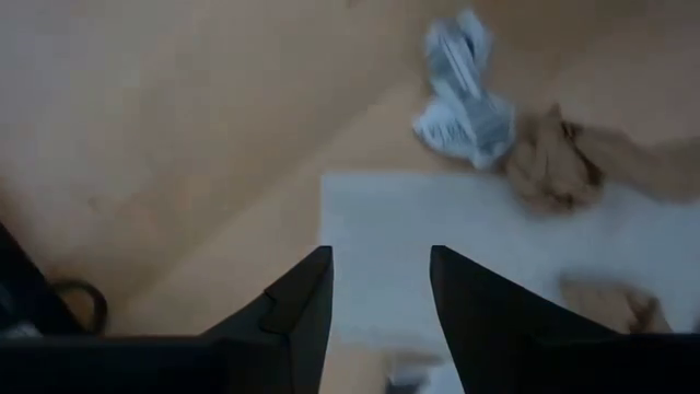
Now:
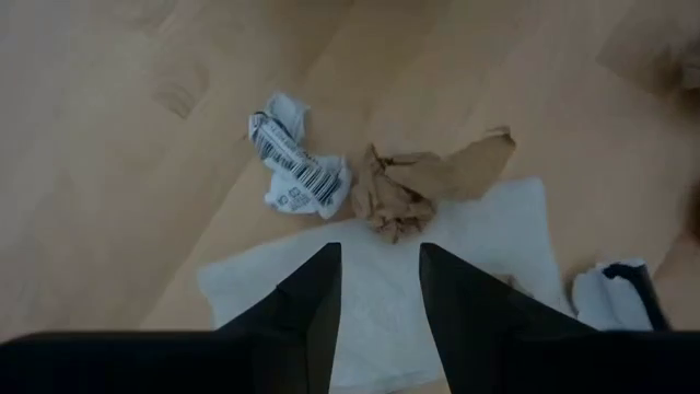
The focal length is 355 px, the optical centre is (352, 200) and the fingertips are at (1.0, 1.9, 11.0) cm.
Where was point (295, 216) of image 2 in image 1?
[441, 154]
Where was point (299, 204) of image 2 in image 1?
[452, 142]
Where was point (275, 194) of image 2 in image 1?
[429, 122]
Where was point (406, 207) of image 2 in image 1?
[582, 186]
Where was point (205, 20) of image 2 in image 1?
out of view
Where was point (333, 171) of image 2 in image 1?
[505, 119]
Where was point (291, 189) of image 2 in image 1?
[451, 123]
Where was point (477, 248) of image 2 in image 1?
[626, 251]
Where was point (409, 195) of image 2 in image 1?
[587, 173]
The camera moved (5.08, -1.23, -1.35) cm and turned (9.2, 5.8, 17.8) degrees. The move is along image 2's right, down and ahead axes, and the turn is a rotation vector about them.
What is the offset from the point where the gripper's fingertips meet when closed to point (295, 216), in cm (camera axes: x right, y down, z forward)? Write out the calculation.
Same point in image 1: (441, 154)
Lens distortion: small
Corrected for the turn = (441, 154) rotated by (-9.2, -5.8, -17.8) degrees = (394, 192)
Parallax in x = 394 - 295 = 99 px
Pixels from centre = 394 - 352 = 42 px
Depth = (focal length * move right - pixels from centre * move ahead) / parallax = (355 * 5.08 - 42 * (-1.35)) / 99 = (1803.4 - (-56.7)) / 99 = 1860.1 / 99 = 18.8 cm
Right of the camera = (x - centre x) * depth / focal length = (295 - 352) * 18.8 / 355 = -3.0 cm
Down from the camera = (y - centre y) * depth / focal length = (216 - 200) * 18.8 / 355 = 0.8 cm
From the fingertips = (right, down, depth) - fingertips = (-3.0, 0.8, 18.8) - (1.0, 1.9, 11.0) = (-4.0, -1.1, 7.8) cm
Is that point where the fingertips would close? no
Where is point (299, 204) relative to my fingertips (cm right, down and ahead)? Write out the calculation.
Same point in image 1: (452, 142)
Lens distortion: small
Corrected for the turn = (452, 142) rotated by (-9.2, -5.8, -17.8) degrees = (400, 178)
Parallax in x = 400 - 299 = 101 px
Pixels from centre = 400 - 352 = 48 px
Depth = (focal length * move right - pixels from centre * move ahead) / parallax = (355 * 5.08 - 48 * (-1.35)) / 101 = (1803.4 - (-64.8)) / 101 = 1868.2 / 101 = 18.5 cm
Right of the camera = (x - centre x) * depth / focal length = (299 - 352) * 18.5 / 355 = -2.8 cm
Down from the camera = (y - centre y) * depth / focal length = (204 - 200) * 18.5 / 355 = 0.2 cm
From the fingertips = (right, down, depth) - fingertips = (-2.8, 0.2, 18.5) - (1.0, 1.9, 11.0) = (-3.8, -1.7, 7.5) cm
Is that point where the fingertips would close? no
